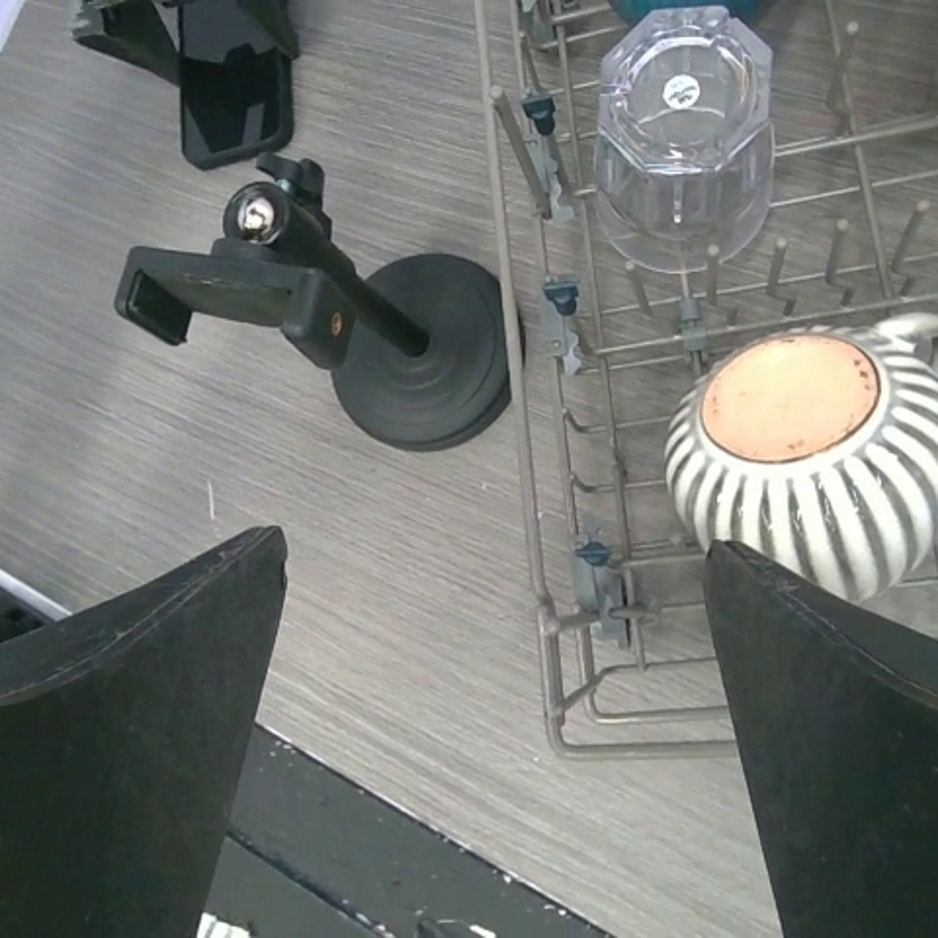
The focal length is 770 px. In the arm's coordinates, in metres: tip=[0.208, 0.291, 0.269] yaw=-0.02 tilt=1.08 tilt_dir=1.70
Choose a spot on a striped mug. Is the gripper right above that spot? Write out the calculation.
Striped mug: at (815, 468)
Where the gripper would land: (626, 591)
Offset right in the image ≈ 0.074 m
Offset up in the image ≈ 0.035 m
Image right, in the arm's axes = (cos(yaw), sin(yaw)) = (cos(-0.02), sin(-0.02)) = (1.000, -0.020)
Image up, in the arm's axes = (-sin(yaw), cos(yaw)) = (0.020, 1.000)
Move = offset right × image right + offset up × image up = 0.074 × (1.000, -0.020) + 0.035 × (0.020, 1.000) = (0.075, 0.034) m
New position = tip + move = (0.208, 0.291) + (0.075, 0.034) = (0.283, 0.325) m
Length of the move = √(0.075² + 0.034²) = 0.082 m
Lined up (within 0.02 m)? 0.082 ≥ 0.02, so no
